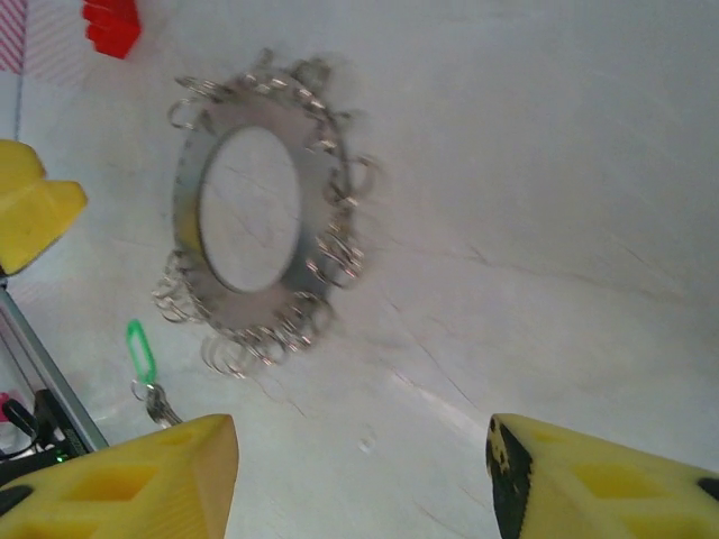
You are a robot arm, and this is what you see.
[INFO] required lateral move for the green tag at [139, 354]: left
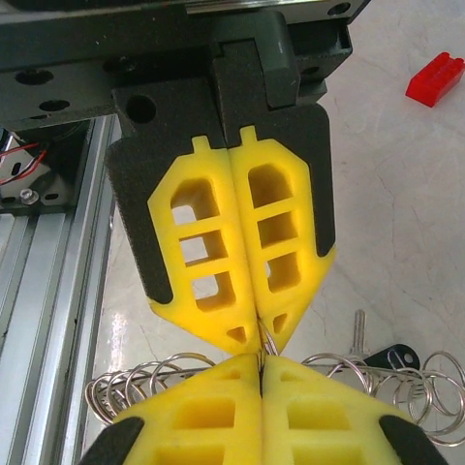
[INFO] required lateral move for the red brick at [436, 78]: right
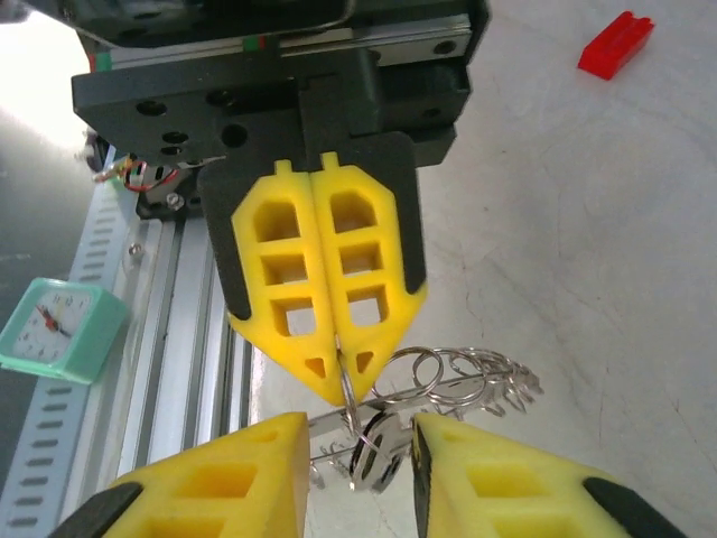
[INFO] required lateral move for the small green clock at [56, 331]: left
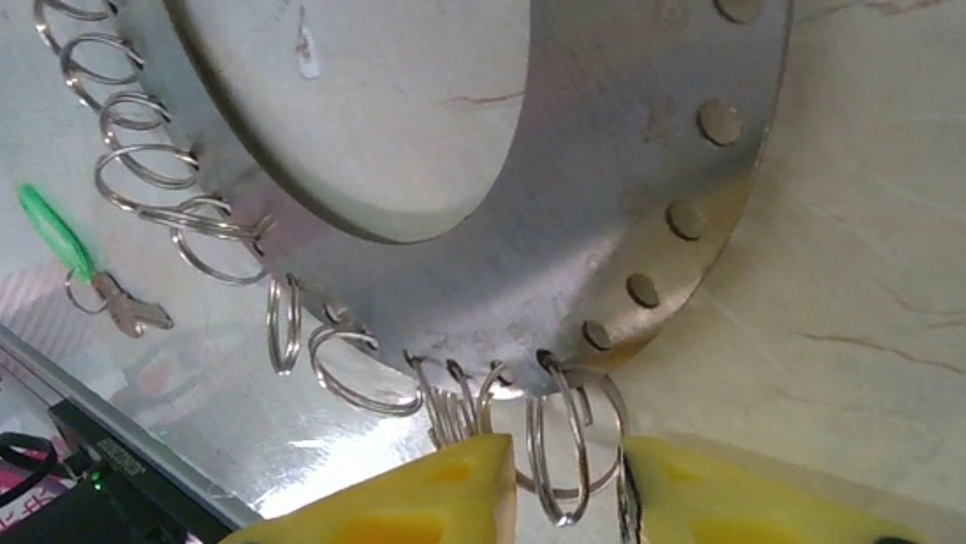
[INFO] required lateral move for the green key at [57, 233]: left
